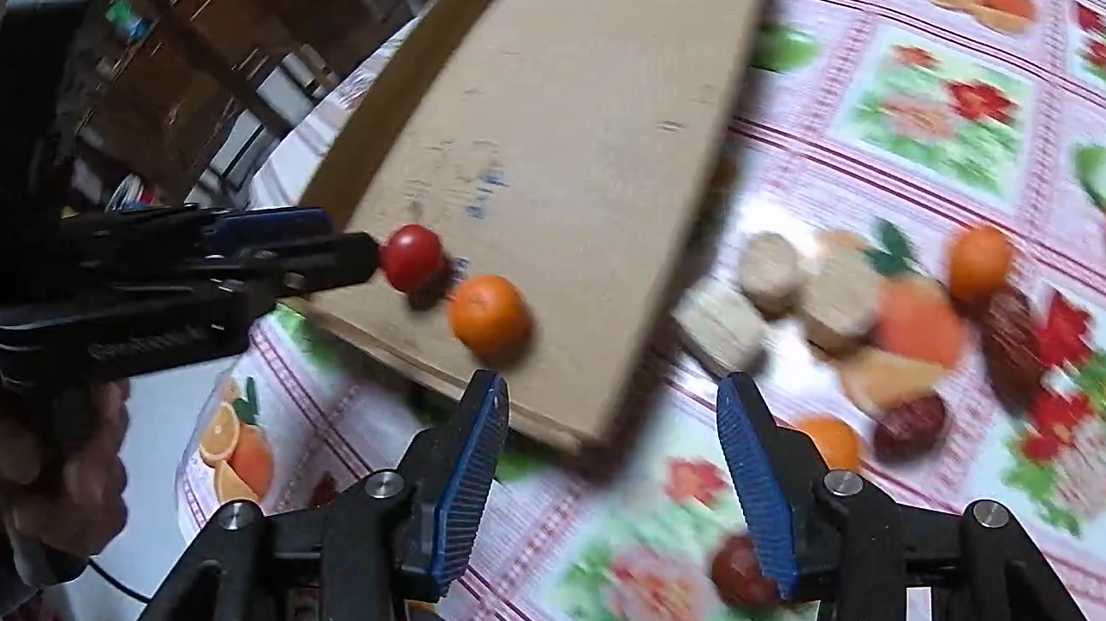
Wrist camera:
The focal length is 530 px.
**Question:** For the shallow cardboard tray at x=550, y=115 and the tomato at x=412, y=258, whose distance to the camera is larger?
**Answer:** The shallow cardboard tray.

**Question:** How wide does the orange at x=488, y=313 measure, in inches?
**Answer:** Approximately 1.3 in.

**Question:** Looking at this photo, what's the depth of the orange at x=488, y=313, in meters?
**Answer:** Approximately 0.210 m.

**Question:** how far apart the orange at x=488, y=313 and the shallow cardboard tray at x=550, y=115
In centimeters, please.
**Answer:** Approximately 12.4 cm.

